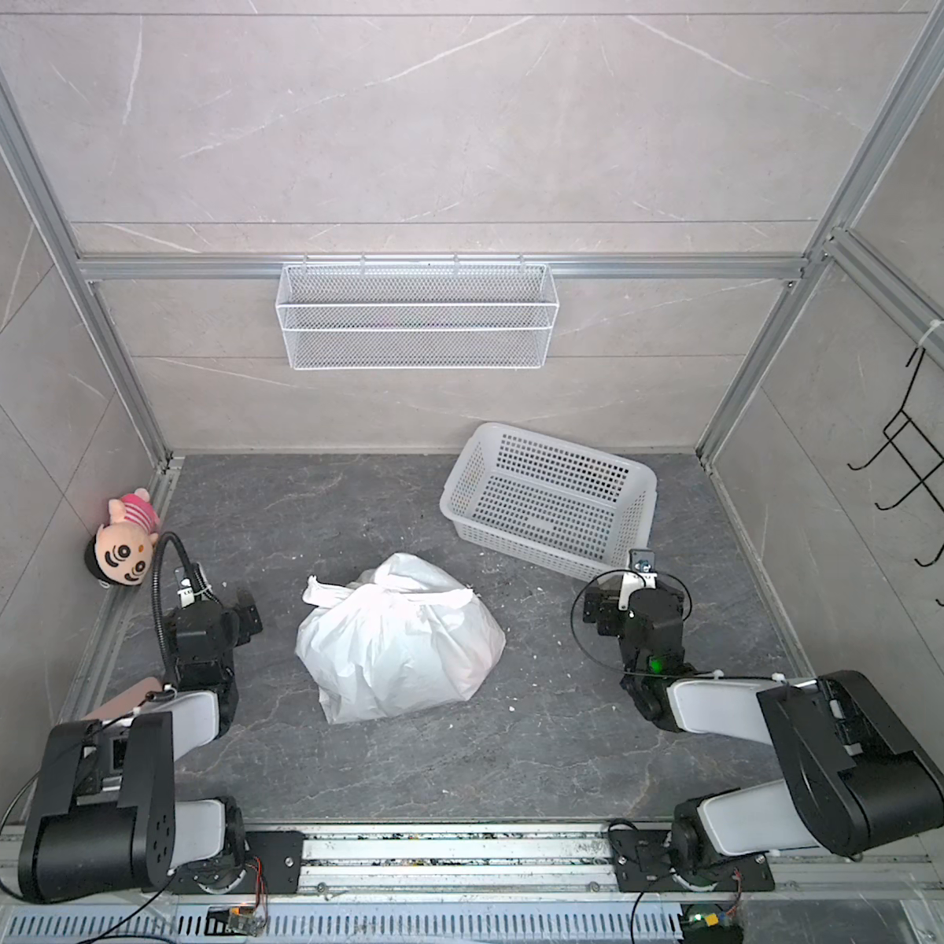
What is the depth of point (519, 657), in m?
0.952
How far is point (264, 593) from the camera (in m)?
1.015
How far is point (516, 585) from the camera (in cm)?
102.8
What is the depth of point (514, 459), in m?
1.162
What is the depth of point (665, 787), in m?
0.818
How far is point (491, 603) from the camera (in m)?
1.006
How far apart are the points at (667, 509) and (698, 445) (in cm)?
22.4
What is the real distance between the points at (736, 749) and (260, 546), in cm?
84.9
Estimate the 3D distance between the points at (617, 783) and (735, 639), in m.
0.332
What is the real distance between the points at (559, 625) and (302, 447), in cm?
67.1
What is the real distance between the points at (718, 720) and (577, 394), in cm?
71.5
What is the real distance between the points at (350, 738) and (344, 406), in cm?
64.9
